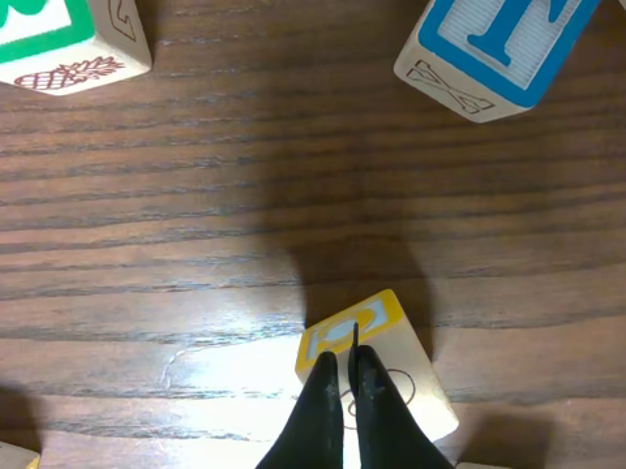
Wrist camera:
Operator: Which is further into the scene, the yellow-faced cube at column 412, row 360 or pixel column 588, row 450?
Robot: My answer is pixel column 588, row 450.
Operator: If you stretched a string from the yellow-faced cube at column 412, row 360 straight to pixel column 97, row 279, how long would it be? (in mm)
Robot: About 93 mm apart.
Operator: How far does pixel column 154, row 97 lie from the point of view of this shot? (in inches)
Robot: Its depth is about 4.7 in.
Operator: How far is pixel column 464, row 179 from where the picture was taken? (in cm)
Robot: Pixel column 464, row 179 sits about 11.9 cm away.
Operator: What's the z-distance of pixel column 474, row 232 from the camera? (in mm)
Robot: I'd say 122 mm.
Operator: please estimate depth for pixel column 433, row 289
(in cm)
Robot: Pixel column 433, row 289 sits about 12.5 cm away.
